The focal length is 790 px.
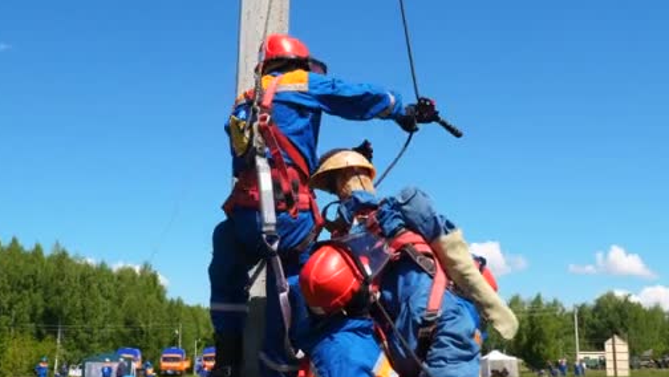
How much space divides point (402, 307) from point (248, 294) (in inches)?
35.9

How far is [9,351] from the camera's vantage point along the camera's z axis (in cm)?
6736

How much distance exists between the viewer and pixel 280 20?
4448mm

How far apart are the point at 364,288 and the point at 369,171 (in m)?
0.88

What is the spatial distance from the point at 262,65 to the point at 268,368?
1.47 metres

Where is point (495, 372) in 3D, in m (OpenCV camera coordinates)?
(13.67, 15.59, 67.62)

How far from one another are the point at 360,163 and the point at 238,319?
3.31 feet

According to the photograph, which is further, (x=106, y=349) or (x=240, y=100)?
(x=106, y=349)

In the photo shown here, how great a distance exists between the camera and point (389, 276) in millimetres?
3662

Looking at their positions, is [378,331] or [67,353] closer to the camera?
[378,331]

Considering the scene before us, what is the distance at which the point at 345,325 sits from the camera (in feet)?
11.3

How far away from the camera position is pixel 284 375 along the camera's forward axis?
12.4 ft

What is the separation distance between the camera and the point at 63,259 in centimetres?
7529

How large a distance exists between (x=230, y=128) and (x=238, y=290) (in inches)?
32.7

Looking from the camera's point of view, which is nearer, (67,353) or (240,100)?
(240,100)

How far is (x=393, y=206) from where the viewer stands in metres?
3.67

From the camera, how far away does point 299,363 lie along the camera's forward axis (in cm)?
361

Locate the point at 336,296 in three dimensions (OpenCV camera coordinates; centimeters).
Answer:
(1, 46, 335)

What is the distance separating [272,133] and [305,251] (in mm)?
594

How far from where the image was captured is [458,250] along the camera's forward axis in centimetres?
353

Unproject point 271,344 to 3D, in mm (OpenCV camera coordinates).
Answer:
(-306, 757, 3837)
